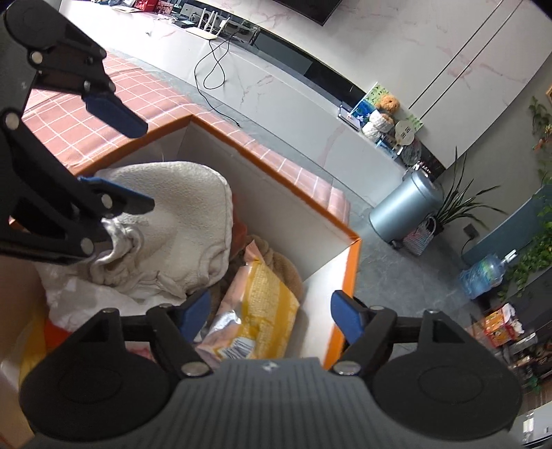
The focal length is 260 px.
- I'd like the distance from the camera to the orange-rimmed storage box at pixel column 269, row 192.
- The camera is 23.4 centimetres from the orange-rimmed storage box at pixel column 269, row 192.
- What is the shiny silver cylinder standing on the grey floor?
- It looks like a metal bin.
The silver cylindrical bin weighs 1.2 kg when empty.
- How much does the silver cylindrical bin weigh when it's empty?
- It weighs 1.2 kg when empty.
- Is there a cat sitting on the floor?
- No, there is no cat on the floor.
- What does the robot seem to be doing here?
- Handling items in a box
